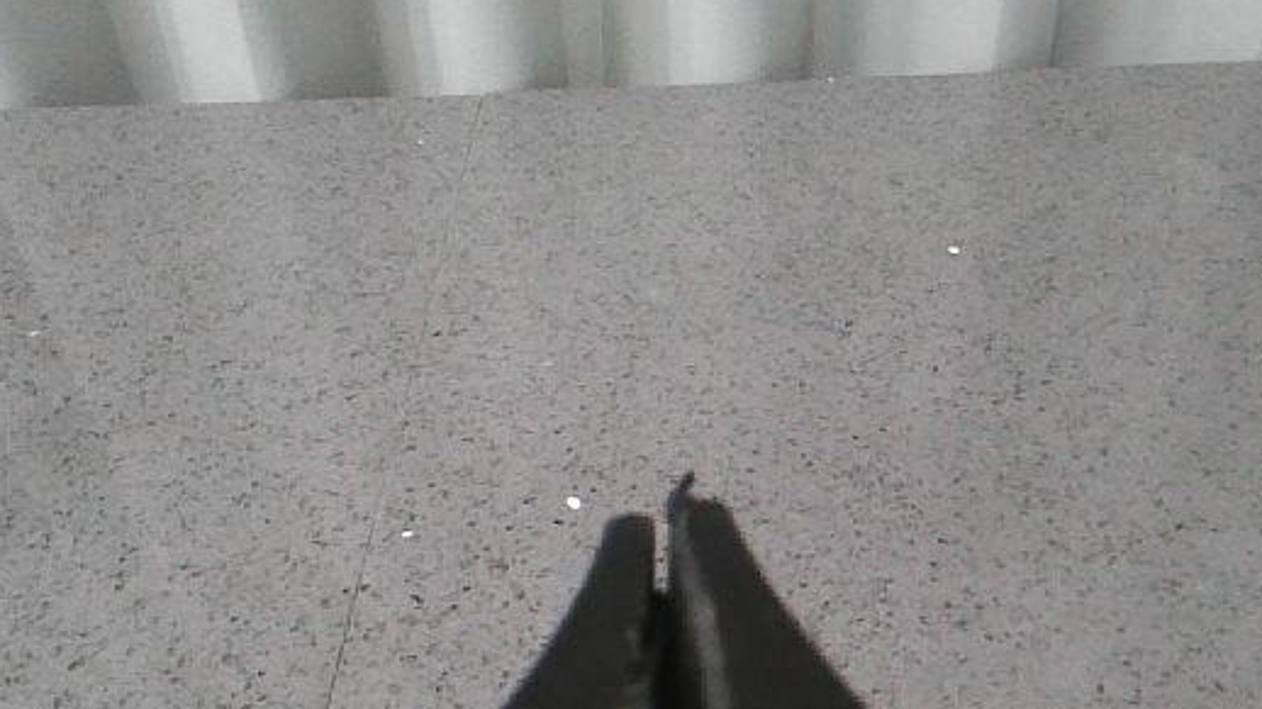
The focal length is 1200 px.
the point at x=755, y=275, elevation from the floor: 0.00 metres
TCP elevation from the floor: 0.19 metres
